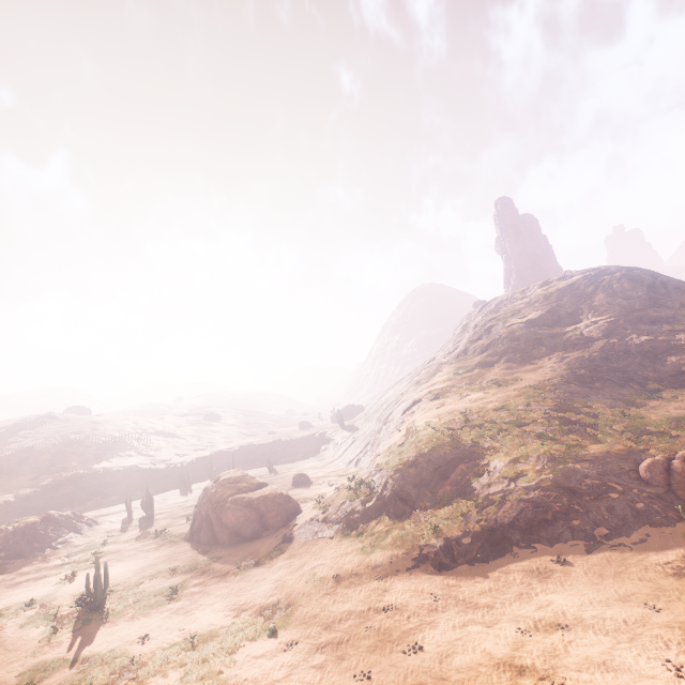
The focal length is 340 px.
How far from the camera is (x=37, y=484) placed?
5844 centimetres

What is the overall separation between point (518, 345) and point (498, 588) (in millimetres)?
36503

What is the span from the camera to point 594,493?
19719 mm

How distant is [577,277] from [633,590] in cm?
5583

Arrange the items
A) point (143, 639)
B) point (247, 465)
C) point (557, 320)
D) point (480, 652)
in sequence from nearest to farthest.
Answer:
point (480, 652) → point (143, 639) → point (557, 320) → point (247, 465)

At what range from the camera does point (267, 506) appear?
28.4 m

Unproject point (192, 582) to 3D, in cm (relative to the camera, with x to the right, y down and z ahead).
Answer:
(-985, 1574, 2244)

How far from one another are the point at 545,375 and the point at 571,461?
17683mm

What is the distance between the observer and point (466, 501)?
2192cm

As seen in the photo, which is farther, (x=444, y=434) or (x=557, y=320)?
(x=557, y=320)

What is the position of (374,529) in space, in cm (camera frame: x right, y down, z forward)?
(207, 1224, 2244)

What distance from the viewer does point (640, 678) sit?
10.5 m

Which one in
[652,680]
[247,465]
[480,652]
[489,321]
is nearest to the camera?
[652,680]

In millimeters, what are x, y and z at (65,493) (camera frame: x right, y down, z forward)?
(-46979, 25716, 58156)

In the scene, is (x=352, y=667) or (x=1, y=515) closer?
(x=352, y=667)

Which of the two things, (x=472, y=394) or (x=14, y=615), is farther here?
(x=472, y=394)

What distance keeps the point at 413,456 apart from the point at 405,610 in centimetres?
1196

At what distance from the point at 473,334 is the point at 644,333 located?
23.3 m

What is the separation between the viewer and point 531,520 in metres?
19.3

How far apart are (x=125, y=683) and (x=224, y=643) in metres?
3.92

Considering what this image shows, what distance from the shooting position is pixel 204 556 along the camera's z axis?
26.7m

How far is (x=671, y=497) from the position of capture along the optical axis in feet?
62.0

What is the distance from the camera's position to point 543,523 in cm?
1897
